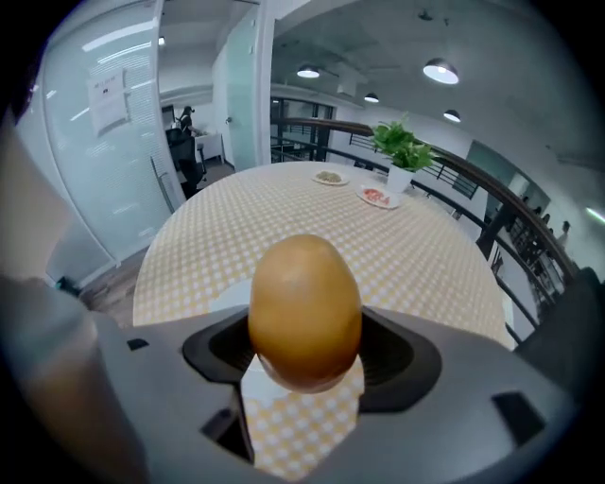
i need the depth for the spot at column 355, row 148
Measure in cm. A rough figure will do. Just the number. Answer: 601
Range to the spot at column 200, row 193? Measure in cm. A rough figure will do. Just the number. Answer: 40
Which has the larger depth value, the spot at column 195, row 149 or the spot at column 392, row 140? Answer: spot at column 195, row 149
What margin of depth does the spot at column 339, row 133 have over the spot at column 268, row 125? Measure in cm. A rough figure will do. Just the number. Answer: 429
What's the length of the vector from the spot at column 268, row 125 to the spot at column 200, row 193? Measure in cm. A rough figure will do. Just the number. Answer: 140
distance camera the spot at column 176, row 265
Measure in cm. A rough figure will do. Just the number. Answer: 21
